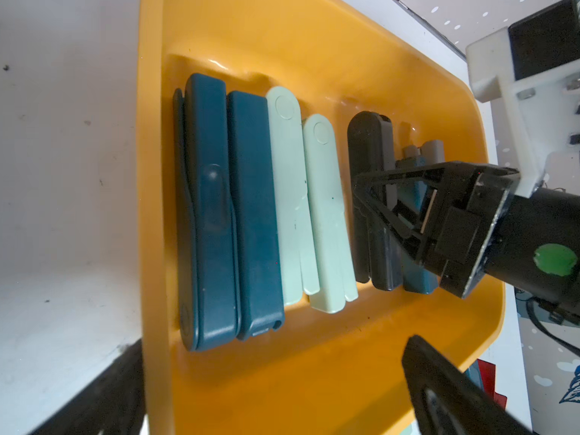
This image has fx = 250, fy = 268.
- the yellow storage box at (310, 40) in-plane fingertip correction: right by 22 millimeters and up by 103 millimeters
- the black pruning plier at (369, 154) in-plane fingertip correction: right by 79 millimeters and up by 23 millimeters
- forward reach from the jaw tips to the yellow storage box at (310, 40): 142 millimeters
